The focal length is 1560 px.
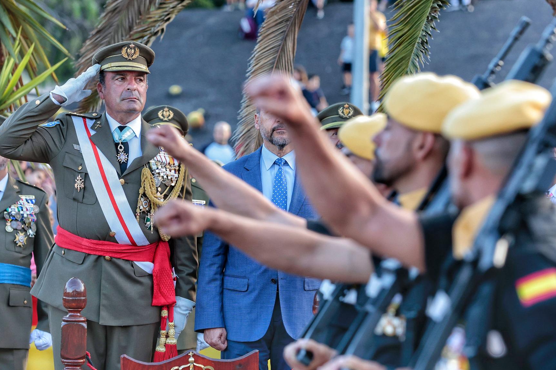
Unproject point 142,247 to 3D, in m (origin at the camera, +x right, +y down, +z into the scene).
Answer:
(-0.73, 0.34, 8.33)

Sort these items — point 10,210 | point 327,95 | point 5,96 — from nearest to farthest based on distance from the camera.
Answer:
point 10,210 → point 5,96 → point 327,95

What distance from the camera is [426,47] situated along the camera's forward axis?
9675mm

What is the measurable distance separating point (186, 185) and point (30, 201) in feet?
5.84

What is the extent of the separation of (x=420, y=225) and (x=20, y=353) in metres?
6.91

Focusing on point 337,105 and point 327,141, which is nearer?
point 327,141

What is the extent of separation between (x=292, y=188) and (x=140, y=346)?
1.17 metres

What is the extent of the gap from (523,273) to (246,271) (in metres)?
5.27

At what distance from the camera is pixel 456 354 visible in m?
3.28

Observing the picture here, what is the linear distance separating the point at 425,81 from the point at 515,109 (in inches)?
24.3

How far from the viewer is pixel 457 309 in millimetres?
3121

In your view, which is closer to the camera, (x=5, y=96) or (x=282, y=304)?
(x=282, y=304)

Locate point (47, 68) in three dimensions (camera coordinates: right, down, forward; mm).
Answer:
(-1958, -988, 13238)

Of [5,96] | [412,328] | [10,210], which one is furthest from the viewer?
[5,96]

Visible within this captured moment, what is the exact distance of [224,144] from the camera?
745 inches

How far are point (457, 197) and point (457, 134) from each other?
227 millimetres

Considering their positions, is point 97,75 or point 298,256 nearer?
point 298,256

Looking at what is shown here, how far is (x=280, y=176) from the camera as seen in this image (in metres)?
8.37

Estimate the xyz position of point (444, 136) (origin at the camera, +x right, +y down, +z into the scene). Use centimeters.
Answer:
(42, -12, 393)

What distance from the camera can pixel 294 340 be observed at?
8.14 meters

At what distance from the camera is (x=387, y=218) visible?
3.25m

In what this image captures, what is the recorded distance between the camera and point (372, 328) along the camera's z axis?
3.78m

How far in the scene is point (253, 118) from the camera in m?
11.1
